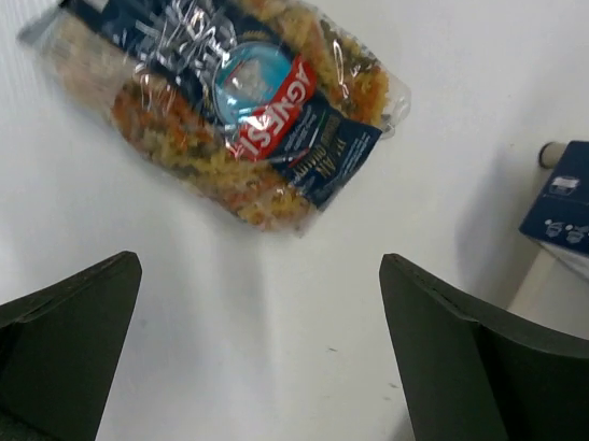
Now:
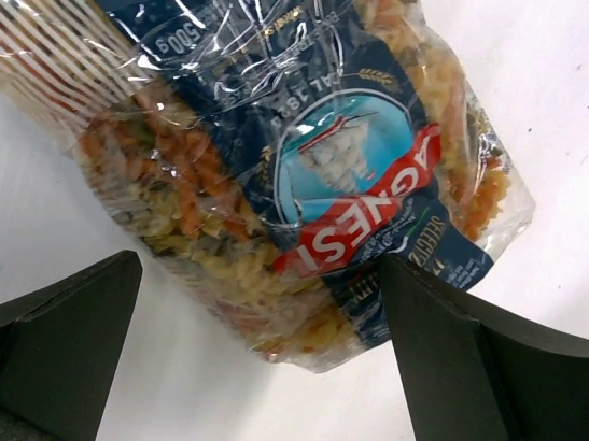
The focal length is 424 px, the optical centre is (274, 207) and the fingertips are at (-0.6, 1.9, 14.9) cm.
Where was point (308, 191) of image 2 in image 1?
[236, 105]
